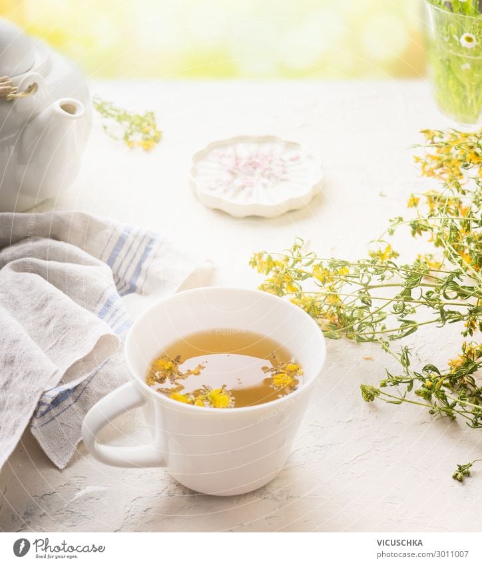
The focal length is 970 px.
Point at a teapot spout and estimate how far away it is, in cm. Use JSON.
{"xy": [52, 148], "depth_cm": 63.1}
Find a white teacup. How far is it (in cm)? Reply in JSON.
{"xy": [202, 428], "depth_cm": 44.9}
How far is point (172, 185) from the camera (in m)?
0.686
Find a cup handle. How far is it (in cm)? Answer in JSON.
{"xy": [106, 416], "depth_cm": 45.9}
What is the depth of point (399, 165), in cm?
71.5
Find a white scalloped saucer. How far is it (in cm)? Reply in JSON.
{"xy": [255, 176], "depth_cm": 69.3}
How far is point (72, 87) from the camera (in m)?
0.657
